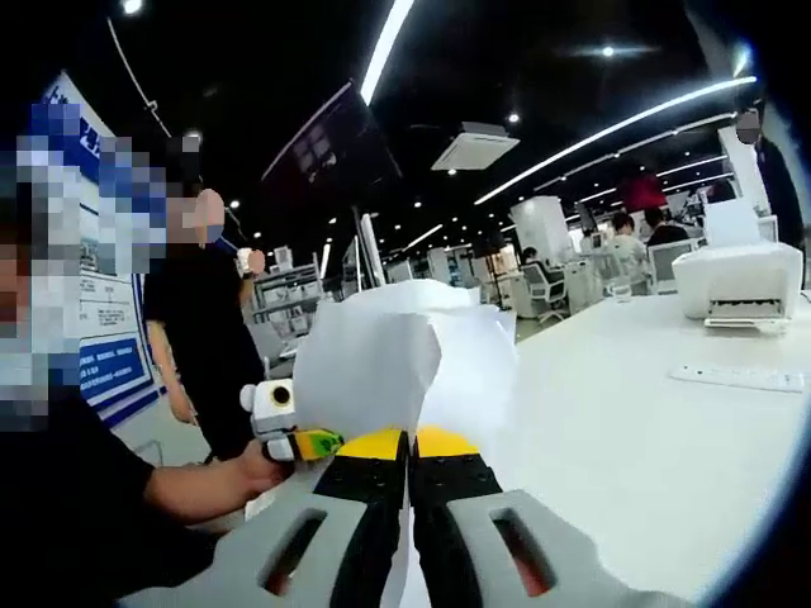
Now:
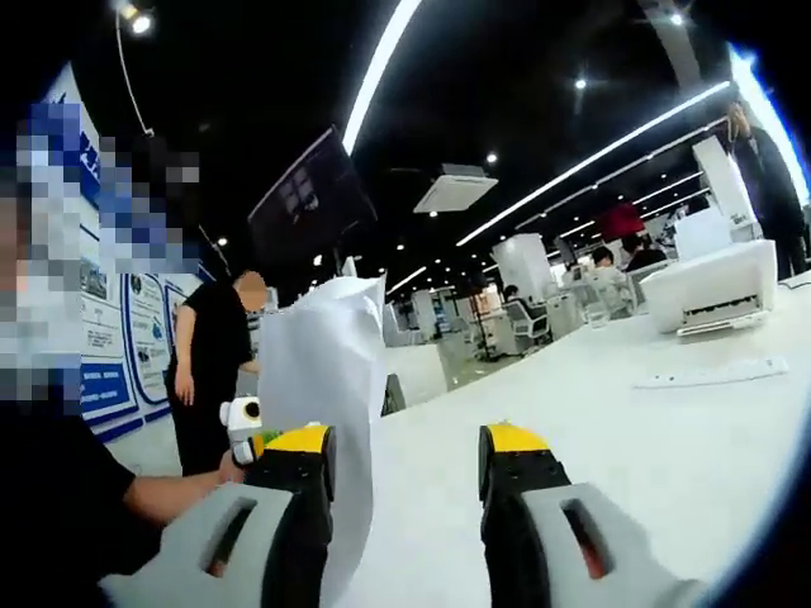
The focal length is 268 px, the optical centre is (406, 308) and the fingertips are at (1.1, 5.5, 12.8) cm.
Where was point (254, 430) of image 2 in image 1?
[285, 418]
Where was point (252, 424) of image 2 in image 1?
[282, 411]
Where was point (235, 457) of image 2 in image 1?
[267, 451]
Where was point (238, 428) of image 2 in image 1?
[266, 416]
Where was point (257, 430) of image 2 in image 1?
[290, 418]
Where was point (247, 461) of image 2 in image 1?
[286, 459]
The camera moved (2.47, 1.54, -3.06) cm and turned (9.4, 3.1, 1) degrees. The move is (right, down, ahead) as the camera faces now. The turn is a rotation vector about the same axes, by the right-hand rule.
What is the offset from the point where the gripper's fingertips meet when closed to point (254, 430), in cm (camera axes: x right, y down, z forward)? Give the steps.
In image 1: (285, 418)
Lens distortion: too large to triangulate
Estimated depth ≈ 25.8 cm
Right of the camera ≈ -18.2 cm
Down from the camera ≈ 14.6 cm
Offset = (right, down, depth) - fingertips = (-18.2, 14.6, 25.8) - (1.1, 5.5, 12.8) = (-19.3, 9.1, 13.0) cm
Between the fingers? no
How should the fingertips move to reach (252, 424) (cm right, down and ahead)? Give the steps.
In image 1: (282, 411)
Lens distortion: too large to triangulate
Estimated depth ≈ 26.1 cm
Right of the camera ≈ -18.4 cm
Down from the camera ≈ 14.1 cm
Offset = (right, down, depth) - fingertips = (-18.4, 14.1, 26.1) - (1.1, 5.5, 12.8) = (-19.5, 8.6, 13.3) cm
Between the fingers? no
